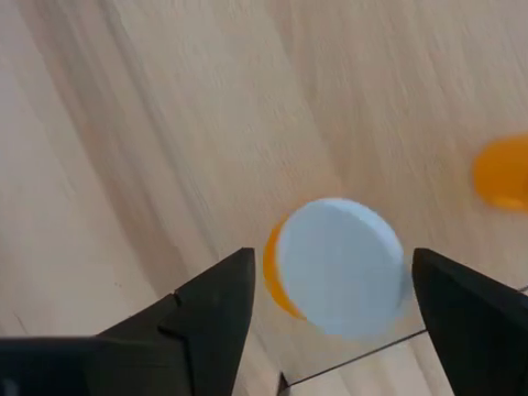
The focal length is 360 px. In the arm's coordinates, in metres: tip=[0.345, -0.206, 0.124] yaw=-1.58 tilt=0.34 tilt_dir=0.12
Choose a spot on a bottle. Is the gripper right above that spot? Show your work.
Bottle: at (331, 270)
Spot straight below the gripper: (337, 261)
Error right in the image ≈ -0.003 m
Error up in the image ≈ 0.001 m
Image right, in the arm's axes = (cos(yaw), sin(yaw)) = (cos(-1.58), sin(-1.58)) = (-0.009, -1.000)
Image up, in the arm's axes = (-sin(yaw), cos(yaw)) = (1.000, -0.009)
Move = error right × image right + error up × image up = -0.003 × (-0.009, -1.000) + 0.001 × (1.000, -0.009) = (0.001, 0.003) m
Goal = tip + move = (0.345, -0.206) + (0.001, 0.003) = (0.346, -0.203) m
Distance to move = √(0.001² + 0.003²) = 0.003 m
Lined up (within 0.02 m)? 0.003 < 0.02, so yes
